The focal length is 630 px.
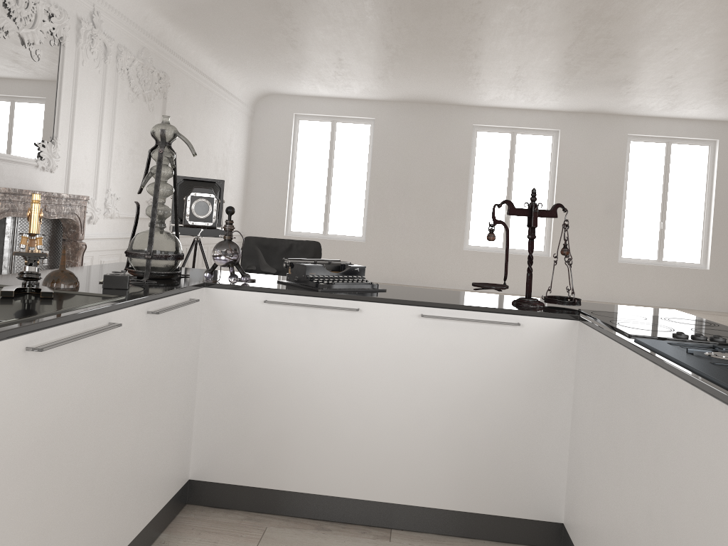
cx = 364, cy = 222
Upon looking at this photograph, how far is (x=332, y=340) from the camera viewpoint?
2450 millimetres

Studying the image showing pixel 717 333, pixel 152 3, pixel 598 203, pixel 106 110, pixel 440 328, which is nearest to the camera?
pixel 717 333

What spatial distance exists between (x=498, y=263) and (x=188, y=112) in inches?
271

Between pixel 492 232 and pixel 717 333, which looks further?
pixel 492 232

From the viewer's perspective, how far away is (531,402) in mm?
2379

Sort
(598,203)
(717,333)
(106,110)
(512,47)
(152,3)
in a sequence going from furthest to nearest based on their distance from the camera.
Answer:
(598,203) > (512,47) > (152,3) > (106,110) > (717,333)

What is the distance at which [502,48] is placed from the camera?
8.90 meters

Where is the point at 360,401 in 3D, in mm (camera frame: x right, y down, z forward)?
(-15, 692, 2436)

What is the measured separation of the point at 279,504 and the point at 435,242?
10840 mm

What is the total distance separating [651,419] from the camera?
1593 mm

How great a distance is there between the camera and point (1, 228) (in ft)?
19.2

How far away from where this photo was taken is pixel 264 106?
13.5 m

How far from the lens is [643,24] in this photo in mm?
7503

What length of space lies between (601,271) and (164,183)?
1181cm

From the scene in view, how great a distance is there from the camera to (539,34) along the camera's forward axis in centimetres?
816

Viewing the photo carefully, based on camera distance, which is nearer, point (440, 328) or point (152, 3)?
point (440, 328)

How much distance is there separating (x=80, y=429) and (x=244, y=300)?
3.03ft

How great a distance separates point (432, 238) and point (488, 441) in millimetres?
10800

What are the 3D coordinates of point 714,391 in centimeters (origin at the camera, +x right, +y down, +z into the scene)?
(71, 34, 128)

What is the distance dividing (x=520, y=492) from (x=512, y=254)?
1090 centimetres

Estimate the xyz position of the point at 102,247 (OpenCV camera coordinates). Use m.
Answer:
(-3.11, 0.30, 7.49)

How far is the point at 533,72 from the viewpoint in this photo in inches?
395

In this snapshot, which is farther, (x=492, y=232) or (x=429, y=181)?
(x=429, y=181)
